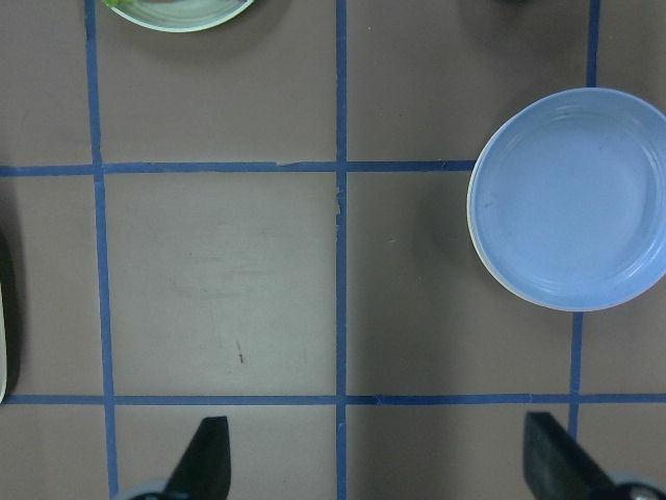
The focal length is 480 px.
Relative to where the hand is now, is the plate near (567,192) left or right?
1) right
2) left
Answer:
1)
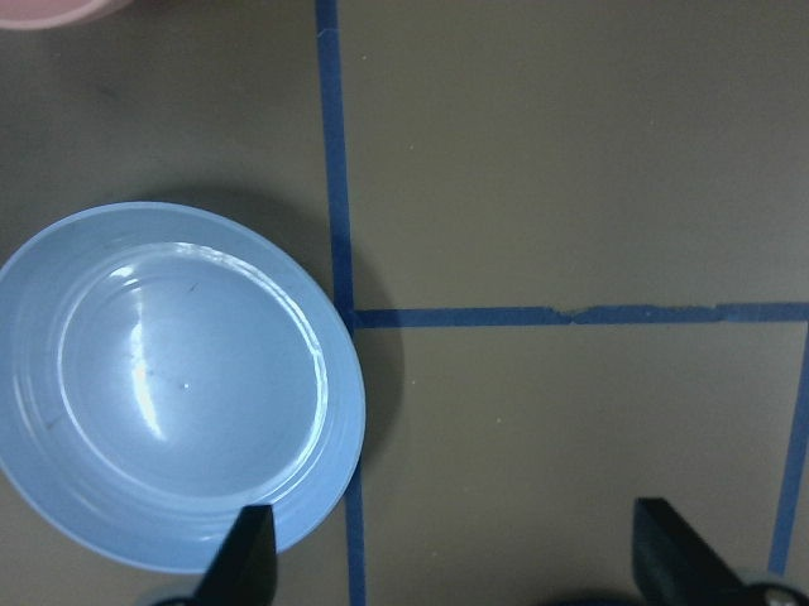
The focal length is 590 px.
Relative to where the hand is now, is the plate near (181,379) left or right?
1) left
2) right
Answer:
1)
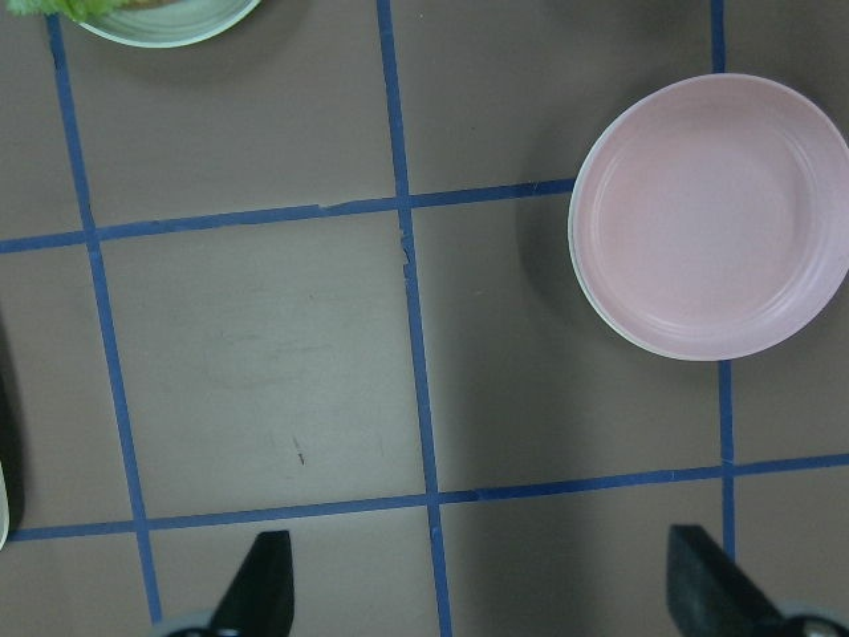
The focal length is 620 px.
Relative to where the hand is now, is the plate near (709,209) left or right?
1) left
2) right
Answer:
2)
